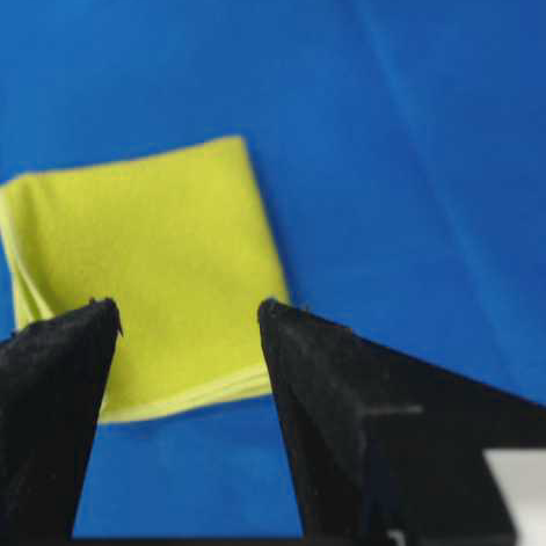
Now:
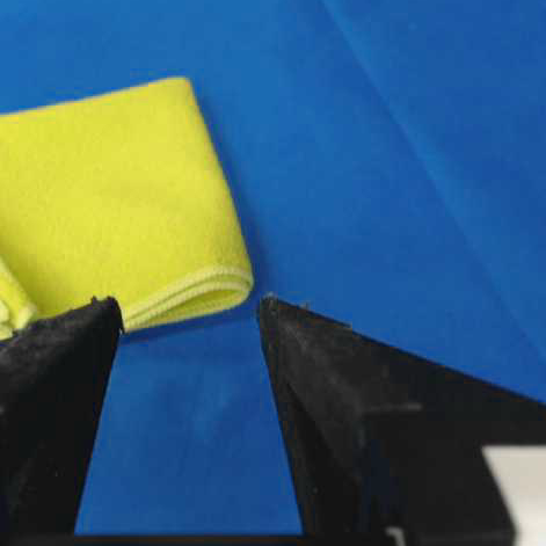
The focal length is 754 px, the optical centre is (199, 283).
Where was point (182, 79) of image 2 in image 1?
[238, 138]
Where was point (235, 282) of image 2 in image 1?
hidden
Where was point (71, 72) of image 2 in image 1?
[123, 111]
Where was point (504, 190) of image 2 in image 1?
[530, 288]
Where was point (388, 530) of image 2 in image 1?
on the gripper
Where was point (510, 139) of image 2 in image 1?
[540, 233]
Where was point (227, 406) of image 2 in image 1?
[269, 487]
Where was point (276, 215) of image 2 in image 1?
[320, 295]
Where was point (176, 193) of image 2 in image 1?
[229, 269]
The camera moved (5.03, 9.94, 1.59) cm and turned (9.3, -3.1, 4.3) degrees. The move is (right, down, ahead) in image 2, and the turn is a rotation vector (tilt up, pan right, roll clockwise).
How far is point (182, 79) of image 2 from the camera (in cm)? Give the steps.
In image 1: (238, 138)
Lens distortion: small
Without the rotation = (238, 138) rotated by (-9.3, 3.1, -4.3) degrees = (272, 258)
Parallax in y = 258 - 79 = 179 px
Pixels from centre = 258 - 283 = -25 px
Depth = (focal length × move down - pixels from centre × move ahead) / parallax = (754 × 9.94 - (-25) × 1.59) / 179 = (7494.76 - (-39.75)) / 179 = 7534.51 / 179 = 42.1 cm
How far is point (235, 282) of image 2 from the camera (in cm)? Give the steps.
In image 1: hidden, so can't triangulate
Estimated depth ≈ 34.3 cm
